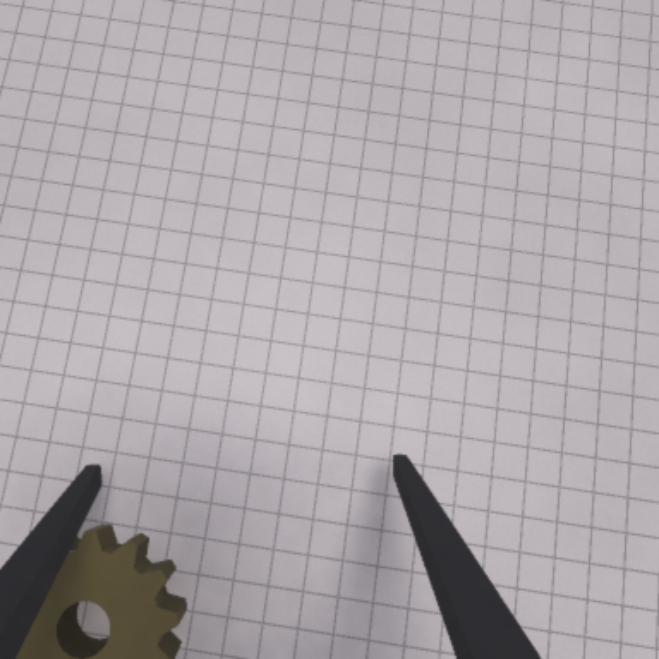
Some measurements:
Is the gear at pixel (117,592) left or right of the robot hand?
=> left
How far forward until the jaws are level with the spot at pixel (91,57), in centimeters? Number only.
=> 6.3
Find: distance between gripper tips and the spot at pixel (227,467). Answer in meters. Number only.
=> 0.013
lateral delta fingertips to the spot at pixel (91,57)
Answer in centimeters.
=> 4.7 left
